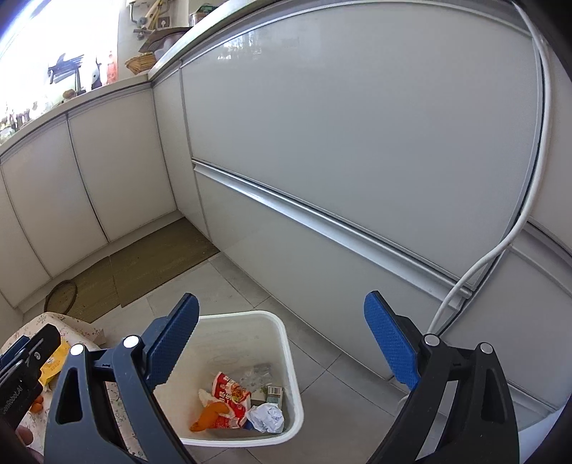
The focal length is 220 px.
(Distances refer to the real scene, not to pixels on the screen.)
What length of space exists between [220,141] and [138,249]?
2.546ft

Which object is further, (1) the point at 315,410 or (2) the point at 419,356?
(1) the point at 315,410

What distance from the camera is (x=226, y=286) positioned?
2.435 ft

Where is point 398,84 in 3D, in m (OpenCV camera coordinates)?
(0.116, -0.152, 0.158)

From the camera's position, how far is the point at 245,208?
1.606 ft

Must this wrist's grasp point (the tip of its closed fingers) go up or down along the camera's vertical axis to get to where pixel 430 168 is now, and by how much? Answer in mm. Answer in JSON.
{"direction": "up", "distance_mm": 105}

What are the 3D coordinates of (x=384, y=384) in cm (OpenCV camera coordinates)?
(26.8, 38.8, 43.5)

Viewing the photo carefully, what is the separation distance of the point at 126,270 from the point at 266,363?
75.3 centimetres

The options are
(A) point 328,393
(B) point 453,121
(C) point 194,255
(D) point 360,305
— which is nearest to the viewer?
(B) point 453,121

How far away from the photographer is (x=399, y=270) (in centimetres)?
25.6

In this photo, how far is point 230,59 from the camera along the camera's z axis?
0.984 ft

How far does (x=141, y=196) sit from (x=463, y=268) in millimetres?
1117

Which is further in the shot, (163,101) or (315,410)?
(163,101)

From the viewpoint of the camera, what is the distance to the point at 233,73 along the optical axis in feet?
1.022

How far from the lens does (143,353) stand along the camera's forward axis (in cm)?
6.2

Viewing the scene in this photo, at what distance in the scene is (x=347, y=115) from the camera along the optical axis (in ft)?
0.723

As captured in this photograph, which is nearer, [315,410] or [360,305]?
[360,305]

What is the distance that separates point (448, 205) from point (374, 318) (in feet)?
0.543

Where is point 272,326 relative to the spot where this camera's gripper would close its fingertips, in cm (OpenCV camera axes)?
(-1.7, 11.8, 22.5)

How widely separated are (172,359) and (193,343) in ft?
1.172

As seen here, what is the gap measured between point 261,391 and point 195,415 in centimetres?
16.7

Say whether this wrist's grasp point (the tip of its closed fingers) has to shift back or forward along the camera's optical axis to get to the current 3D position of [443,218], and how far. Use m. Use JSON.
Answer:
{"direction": "forward", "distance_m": 0.058}

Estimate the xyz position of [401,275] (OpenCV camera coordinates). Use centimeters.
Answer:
(15.7, 5.1, 25.5)

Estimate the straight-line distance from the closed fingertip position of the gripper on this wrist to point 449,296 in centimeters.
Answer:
19.1

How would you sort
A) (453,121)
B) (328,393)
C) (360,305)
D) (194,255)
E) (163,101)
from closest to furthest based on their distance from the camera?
(453,121), (360,305), (328,393), (163,101), (194,255)

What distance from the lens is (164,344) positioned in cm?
7.2

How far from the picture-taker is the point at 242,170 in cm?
43.0
